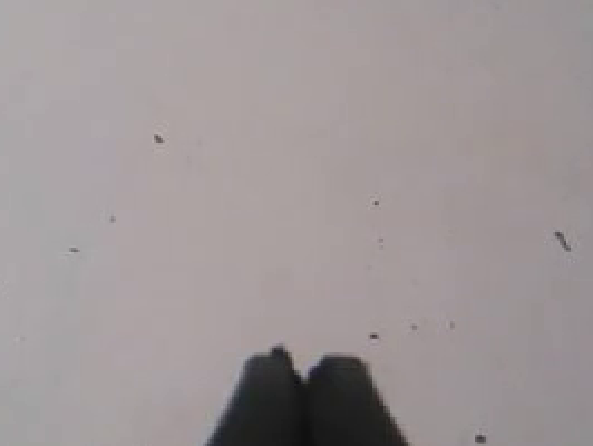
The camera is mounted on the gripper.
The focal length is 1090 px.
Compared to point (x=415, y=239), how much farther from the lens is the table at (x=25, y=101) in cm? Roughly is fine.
approximately 6 centimetres
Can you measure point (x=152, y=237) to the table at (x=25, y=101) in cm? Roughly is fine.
approximately 9 centimetres
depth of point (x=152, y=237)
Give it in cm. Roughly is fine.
approximately 35 centimetres
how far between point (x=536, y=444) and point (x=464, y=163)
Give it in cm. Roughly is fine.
approximately 11 centimetres
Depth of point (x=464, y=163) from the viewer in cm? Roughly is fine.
approximately 37 centimetres
